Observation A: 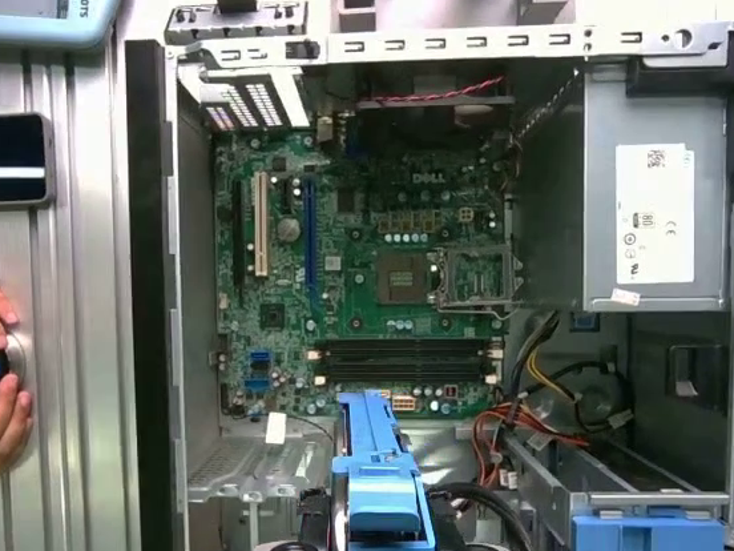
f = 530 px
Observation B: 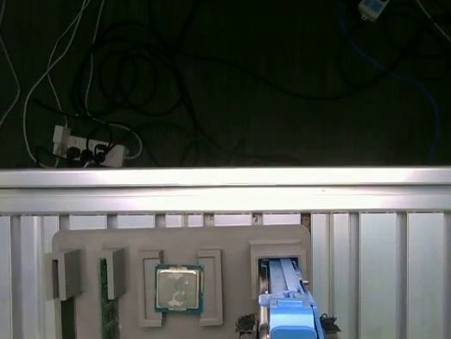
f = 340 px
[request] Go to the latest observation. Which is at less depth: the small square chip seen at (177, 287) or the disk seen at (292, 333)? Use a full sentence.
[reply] Between the small square chip seen at (177, 287) and the disk seen at (292, 333), the one that comes first in depth is the disk.
